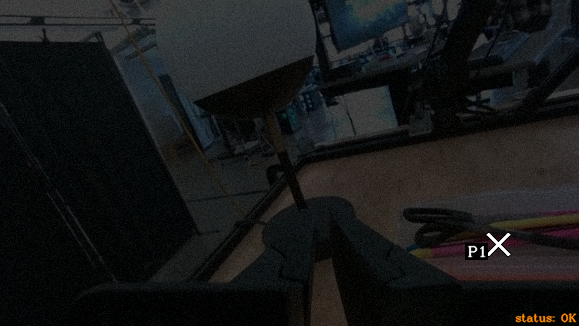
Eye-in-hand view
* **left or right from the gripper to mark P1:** right
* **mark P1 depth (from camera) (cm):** 32.1
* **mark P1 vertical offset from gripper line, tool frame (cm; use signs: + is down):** 13.5
